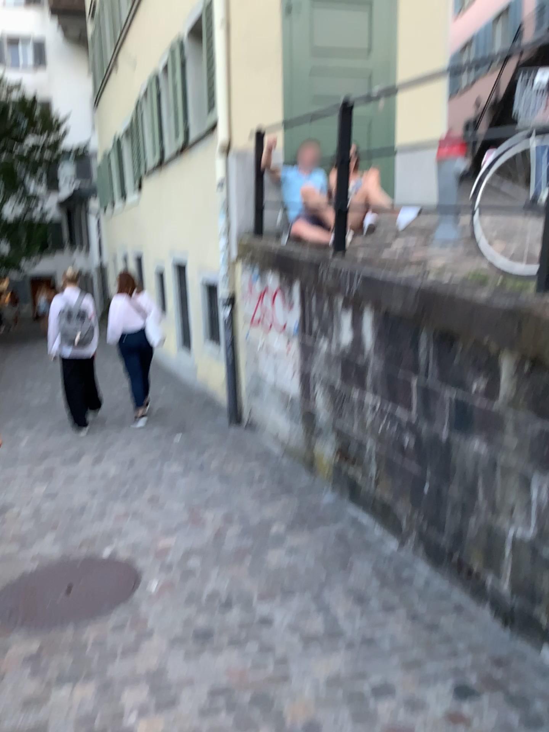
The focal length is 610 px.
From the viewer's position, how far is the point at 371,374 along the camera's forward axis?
3.51 meters

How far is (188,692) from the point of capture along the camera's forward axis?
2.34 m

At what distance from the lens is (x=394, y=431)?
10.9 ft

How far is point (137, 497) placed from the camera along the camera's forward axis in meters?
4.45

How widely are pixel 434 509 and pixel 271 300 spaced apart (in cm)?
245

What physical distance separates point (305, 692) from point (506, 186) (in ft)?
8.12

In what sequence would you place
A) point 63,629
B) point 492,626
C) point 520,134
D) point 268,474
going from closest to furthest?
point 520,134, point 492,626, point 63,629, point 268,474

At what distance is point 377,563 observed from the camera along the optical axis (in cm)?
324

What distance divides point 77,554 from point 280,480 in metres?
1.61

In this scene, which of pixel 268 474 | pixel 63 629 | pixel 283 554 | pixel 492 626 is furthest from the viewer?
pixel 268 474

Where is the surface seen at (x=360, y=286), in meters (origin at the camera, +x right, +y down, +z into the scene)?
(0.49, -0.40, 3.40)

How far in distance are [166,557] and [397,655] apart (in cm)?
152

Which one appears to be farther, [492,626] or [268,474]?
[268,474]

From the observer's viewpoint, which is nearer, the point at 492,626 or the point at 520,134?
the point at 520,134

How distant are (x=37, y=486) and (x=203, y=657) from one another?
109 inches

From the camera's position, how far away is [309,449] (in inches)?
178

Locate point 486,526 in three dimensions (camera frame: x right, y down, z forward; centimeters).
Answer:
(93, 73, 264)

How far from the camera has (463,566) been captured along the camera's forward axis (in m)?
2.82

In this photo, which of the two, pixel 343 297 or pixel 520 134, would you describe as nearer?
pixel 520 134

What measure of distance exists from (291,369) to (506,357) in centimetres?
245

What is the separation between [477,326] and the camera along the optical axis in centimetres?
249

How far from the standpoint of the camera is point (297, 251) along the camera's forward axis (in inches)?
170

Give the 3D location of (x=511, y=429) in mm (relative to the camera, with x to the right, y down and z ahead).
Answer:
(956, 284, 2432)
